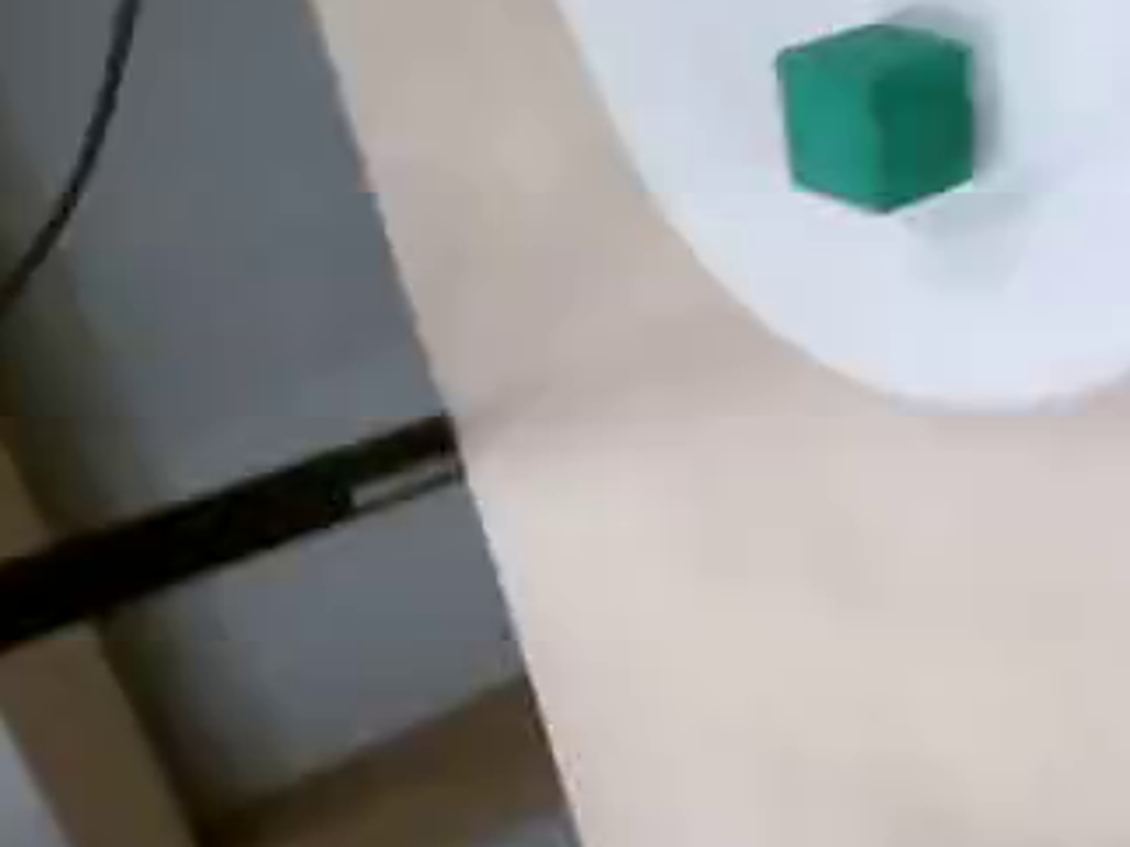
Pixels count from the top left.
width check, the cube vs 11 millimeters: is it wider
Yes.
